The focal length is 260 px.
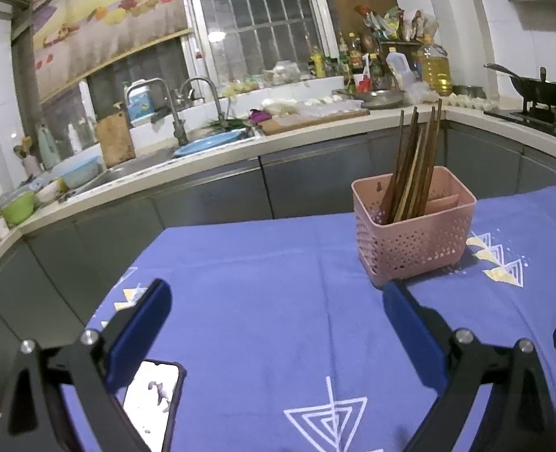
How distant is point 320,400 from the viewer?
0.717 ft

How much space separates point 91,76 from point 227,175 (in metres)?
1.16

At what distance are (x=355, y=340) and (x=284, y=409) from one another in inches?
4.44

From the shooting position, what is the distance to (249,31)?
46.33 inches

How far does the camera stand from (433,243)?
11.54 inches

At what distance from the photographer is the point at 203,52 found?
1.11 meters

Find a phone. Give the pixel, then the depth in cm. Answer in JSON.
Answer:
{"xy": [151, 400], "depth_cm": 22.7}

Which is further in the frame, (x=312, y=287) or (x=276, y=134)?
(x=276, y=134)

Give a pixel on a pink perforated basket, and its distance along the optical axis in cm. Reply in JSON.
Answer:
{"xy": [418, 237], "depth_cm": 28.5}

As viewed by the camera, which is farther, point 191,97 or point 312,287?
point 191,97

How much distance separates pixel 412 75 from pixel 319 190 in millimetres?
770

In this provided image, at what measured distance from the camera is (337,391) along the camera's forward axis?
0.22m

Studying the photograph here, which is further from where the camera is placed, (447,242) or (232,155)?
(232,155)

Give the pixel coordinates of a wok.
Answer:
(541, 90)

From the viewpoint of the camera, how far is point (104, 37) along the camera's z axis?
87.6 cm

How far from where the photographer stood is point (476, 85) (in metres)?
0.89

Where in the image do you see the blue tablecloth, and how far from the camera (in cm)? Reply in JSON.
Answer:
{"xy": [272, 291], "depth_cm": 36.4}

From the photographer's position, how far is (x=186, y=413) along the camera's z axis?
0.727 feet

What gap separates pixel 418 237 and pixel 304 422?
9.69 inches

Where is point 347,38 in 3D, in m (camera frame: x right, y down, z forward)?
(0.391, -1.026, 1.116)

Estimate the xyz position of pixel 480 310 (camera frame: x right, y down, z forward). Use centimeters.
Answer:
(26.0, 11.3, 24.3)
